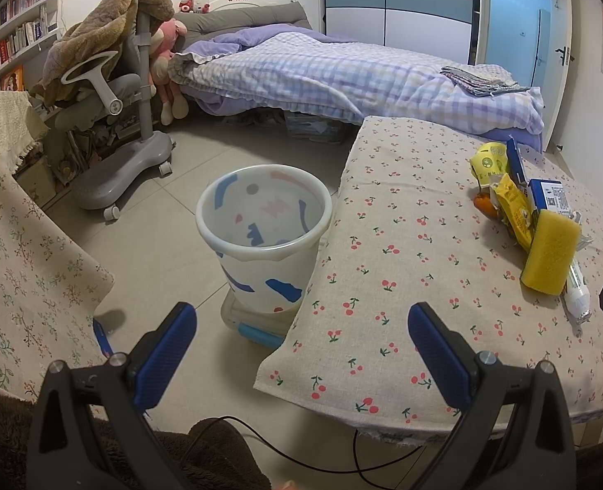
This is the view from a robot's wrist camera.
Let me check the distance from the bin seen at (267, 238) to the spot at pixel (488, 71). In centimeters, please. No need to be exact.
187 centimetres

Compute the norm of the vector from the spot at pixel (241, 345) to the spot at pixel (137, 187). In centimeters, please. No need to be exact.
88 centimetres

Distance of the bin seen at (267, 238) from the lens (centimeters)? No need to be exact.
50 centimetres

Need depth of the spot at pixel (137, 187) from the camera. In centimeters, please. No need to be exact.
94 centimetres

Find the distance between the spot at pixel (211, 60) and the camera. In centimeters, please. No need to be exact.
98 centimetres

How far from the camera would you say the spot at pixel (271, 249) is (centimeters)? No need to be exact.
28 centimetres

